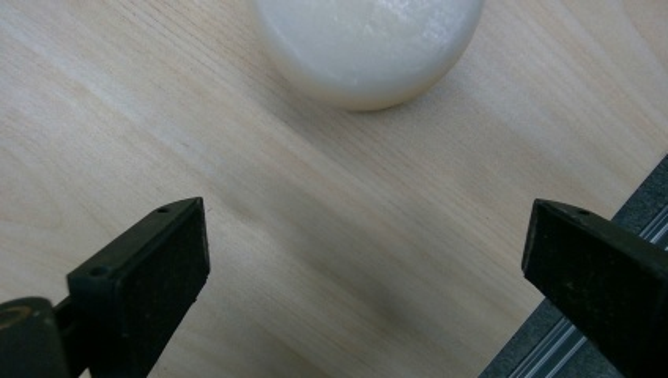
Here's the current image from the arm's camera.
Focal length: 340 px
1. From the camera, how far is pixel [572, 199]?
5.2 inches
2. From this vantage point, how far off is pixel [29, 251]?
5.1 inches
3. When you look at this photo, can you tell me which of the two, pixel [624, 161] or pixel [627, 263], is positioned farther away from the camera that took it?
pixel [624, 161]
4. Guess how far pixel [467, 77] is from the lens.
4.9 inches
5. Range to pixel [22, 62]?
4.8 inches
